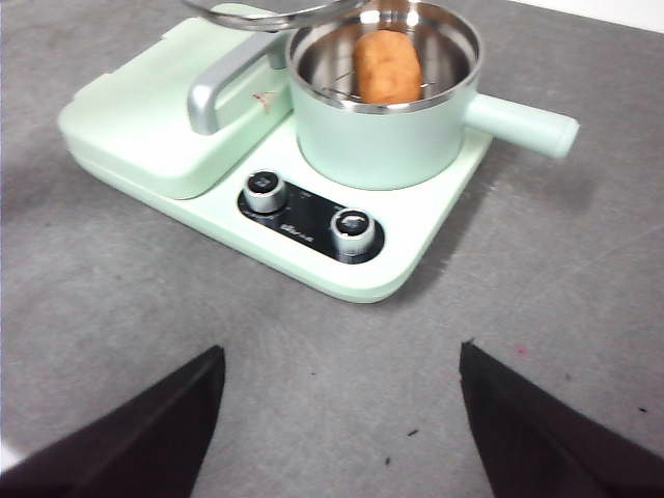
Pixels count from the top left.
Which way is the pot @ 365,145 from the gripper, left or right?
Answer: right
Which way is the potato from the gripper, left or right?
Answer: right
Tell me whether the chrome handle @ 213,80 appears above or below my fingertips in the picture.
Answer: above
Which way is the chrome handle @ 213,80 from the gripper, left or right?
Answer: left
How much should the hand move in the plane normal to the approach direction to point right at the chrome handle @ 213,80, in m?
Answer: left: 0.104, up: 0.061
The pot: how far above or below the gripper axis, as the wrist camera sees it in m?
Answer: up: 0.015
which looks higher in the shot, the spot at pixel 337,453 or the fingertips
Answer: the fingertips
